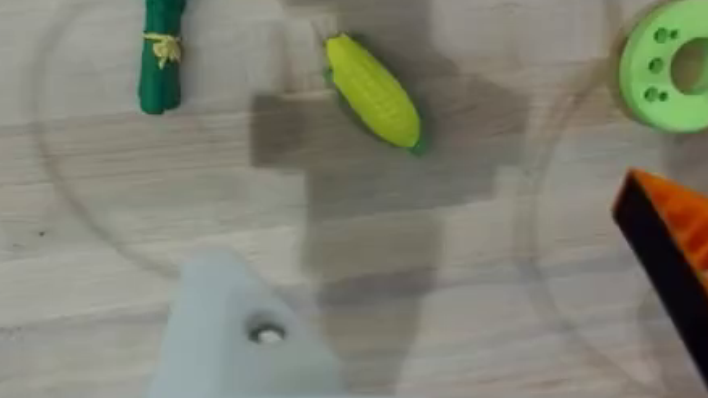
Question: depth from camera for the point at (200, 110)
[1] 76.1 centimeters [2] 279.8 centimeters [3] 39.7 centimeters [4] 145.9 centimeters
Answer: 3

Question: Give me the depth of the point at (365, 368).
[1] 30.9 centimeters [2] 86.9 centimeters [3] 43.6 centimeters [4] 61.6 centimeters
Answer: 3

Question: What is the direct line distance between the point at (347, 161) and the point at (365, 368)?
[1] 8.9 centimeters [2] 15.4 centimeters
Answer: 2

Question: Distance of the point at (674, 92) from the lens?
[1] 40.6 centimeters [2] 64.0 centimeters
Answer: 1

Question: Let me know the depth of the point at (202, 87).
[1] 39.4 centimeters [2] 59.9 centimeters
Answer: 1

